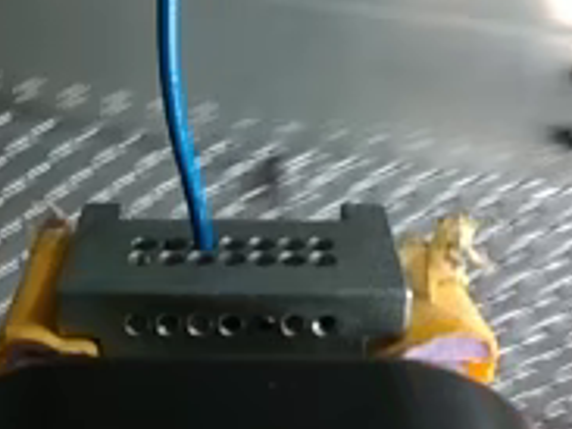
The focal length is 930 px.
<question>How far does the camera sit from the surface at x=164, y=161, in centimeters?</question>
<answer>43.0</answer>
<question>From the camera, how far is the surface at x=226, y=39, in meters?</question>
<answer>0.412</answer>
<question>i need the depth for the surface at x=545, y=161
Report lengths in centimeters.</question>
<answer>44.0</answer>
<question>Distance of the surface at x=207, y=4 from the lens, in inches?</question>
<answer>16.0</answer>
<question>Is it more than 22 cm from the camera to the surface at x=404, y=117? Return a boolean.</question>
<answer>true</answer>
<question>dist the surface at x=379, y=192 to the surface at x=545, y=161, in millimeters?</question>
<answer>77</answer>
